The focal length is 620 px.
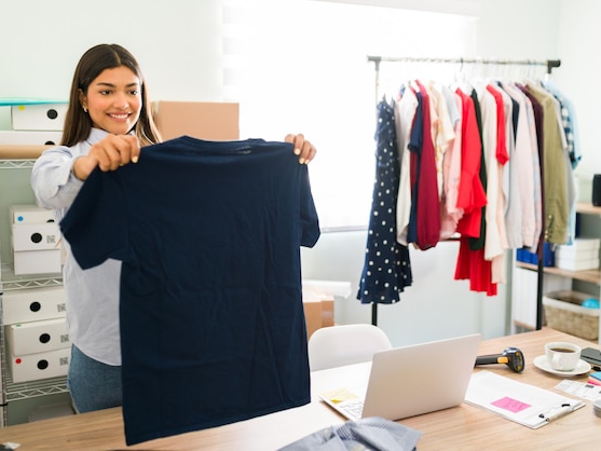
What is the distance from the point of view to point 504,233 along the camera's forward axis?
316 cm

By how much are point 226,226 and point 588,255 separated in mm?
3234

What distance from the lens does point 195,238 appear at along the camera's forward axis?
4.29 feet

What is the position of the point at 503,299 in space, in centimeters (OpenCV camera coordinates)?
(143, 52, 436)

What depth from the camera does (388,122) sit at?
308 centimetres

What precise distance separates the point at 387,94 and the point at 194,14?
4.21 ft

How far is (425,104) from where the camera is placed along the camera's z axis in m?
3.06

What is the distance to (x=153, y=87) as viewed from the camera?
122 inches

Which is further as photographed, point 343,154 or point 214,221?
point 343,154

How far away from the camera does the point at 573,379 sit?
182cm

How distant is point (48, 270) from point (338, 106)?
186 centimetres

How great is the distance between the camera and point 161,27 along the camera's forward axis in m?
3.09

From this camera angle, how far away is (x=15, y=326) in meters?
2.49

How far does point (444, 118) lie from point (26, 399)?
7.98 ft

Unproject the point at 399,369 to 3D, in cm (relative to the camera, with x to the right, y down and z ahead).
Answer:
(24, 34, 146)

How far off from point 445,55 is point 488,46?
1.20 ft

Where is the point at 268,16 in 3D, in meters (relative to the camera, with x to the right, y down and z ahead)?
(-0.18, -1.13, 3.34)

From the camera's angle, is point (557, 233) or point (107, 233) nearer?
point (107, 233)

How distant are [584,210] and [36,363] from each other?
3.11 meters

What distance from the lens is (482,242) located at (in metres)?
3.13

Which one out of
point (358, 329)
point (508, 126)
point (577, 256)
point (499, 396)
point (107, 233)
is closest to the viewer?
point (107, 233)

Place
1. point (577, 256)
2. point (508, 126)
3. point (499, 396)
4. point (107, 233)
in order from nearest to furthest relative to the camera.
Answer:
point (107, 233)
point (499, 396)
point (508, 126)
point (577, 256)
